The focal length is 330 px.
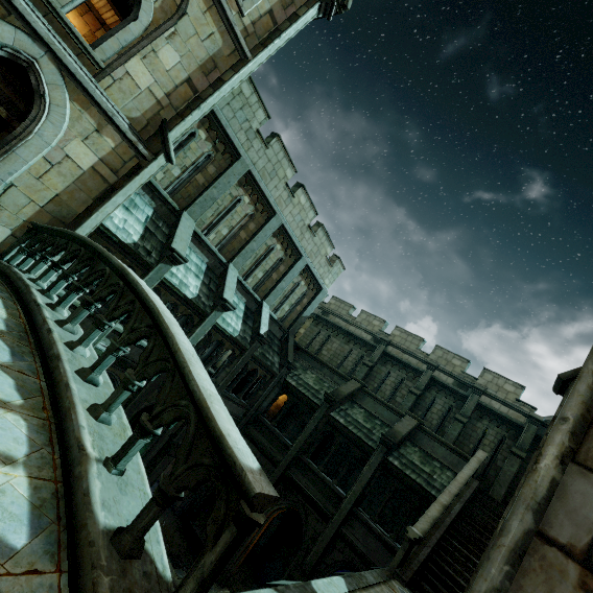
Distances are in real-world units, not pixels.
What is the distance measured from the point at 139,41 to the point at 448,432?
2050cm

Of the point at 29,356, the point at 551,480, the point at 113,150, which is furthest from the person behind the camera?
the point at 113,150

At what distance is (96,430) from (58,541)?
96 centimetres

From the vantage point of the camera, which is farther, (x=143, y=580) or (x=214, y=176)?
(x=214, y=176)

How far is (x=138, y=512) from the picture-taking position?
299 centimetres

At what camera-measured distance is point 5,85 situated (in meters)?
7.37

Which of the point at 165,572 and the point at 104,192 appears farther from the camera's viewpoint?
the point at 104,192

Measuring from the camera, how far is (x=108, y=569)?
2.39m

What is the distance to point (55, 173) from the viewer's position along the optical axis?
8369 mm

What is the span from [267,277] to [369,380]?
9.95m

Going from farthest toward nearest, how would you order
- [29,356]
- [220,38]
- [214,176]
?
[214,176]
[220,38]
[29,356]

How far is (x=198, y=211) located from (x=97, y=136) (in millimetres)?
5239

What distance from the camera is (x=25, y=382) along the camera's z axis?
3.70 metres

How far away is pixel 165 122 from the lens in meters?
9.63

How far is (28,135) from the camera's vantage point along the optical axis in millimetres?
7715

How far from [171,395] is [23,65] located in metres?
8.42

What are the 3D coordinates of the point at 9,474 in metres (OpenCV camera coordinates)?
(-2.20, 1.37, 2.67)

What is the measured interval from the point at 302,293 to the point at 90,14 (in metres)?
15.6

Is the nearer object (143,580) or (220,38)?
(143,580)

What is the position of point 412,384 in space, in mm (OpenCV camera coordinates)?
(7293, 5511, 20441)

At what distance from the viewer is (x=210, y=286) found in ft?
48.5

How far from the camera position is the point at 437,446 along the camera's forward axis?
50.0 ft

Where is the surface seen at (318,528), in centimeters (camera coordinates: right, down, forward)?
(100, 1000, 1426)
